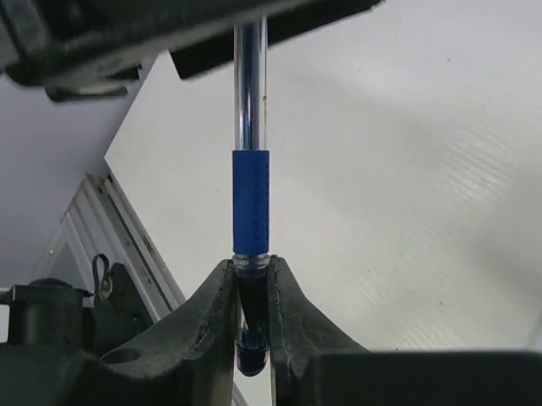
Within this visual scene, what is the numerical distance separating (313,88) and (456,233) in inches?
7.53

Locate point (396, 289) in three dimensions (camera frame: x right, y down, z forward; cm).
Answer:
(8.7, 6.1, 31.7)

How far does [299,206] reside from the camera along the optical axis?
1.298ft

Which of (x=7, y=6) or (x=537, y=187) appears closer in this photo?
(x=7, y=6)

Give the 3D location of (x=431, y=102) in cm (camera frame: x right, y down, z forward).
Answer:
(11.7, -7.3, 33.4)

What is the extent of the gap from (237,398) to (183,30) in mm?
366

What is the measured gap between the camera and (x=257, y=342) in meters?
0.133

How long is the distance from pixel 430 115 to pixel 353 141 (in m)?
0.065

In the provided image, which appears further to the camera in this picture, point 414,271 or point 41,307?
point 41,307

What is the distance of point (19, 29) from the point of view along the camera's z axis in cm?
7.7

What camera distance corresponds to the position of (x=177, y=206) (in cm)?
51.8

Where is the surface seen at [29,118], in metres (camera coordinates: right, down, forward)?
(-0.321, -0.112, 0.605)

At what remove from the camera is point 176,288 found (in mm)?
488

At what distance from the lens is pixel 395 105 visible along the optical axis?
0.354m

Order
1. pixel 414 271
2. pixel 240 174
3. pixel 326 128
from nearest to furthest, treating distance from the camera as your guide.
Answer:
pixel 240 174
pixel 414 271
pixel 326 128

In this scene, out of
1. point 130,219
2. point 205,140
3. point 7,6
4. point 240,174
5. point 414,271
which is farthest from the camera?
point 130,219

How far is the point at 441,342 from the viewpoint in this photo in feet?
0.946

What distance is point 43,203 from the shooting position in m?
0.684

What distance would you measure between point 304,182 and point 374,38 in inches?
5.26

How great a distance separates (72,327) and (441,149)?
353 mm

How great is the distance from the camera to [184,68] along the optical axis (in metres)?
0.165

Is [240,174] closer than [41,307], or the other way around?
[240,174]

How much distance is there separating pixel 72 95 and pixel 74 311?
361mm
